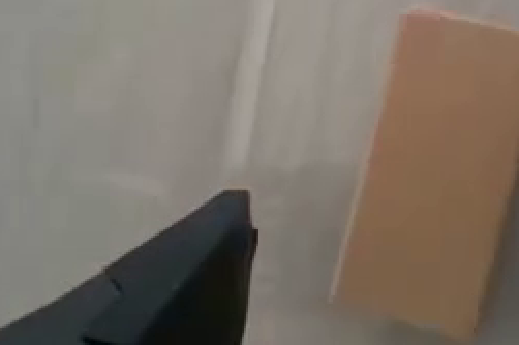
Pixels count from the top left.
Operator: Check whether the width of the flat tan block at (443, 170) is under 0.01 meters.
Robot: no
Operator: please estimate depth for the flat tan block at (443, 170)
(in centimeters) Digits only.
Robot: 13.0
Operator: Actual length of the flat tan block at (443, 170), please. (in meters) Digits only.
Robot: 0.059
